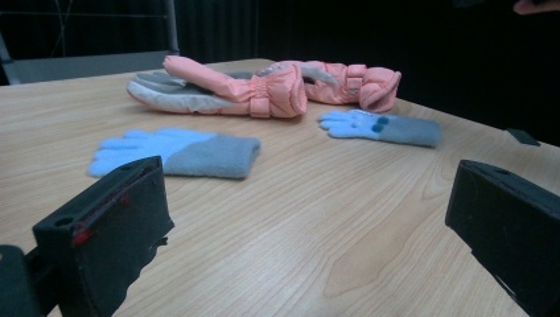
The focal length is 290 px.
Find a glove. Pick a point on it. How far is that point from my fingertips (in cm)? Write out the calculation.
Where the fingertips would meet: at (304, 177), depth ≈ 11.4 cm
Glove: at (354, 123), depth ≈ 33.2 cm
Forward = object depth − fingertip depth = 33.2 − 11.4 = 21.8 cm
Right of the fingertips ≈ 7.7 cm
Down from the fingertips ≈ -4.8 cm
Straight-line distance = √(forward² + right² + down²) = √(21.8² + 7.7² + (-4.8)²) = 23.6 cm
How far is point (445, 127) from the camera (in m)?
0.368
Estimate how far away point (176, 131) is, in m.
0.284
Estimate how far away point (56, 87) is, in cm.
38.5
